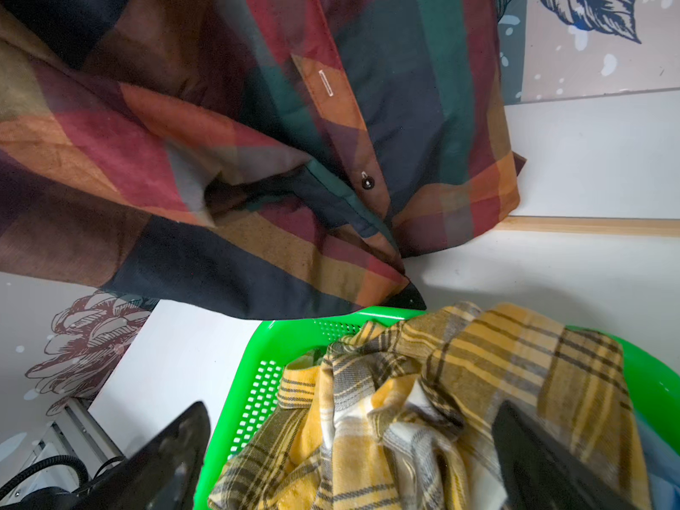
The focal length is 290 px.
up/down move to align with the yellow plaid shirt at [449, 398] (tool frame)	0.082 m down
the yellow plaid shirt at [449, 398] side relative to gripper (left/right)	right
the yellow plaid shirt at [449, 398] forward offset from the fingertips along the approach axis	0.070 m
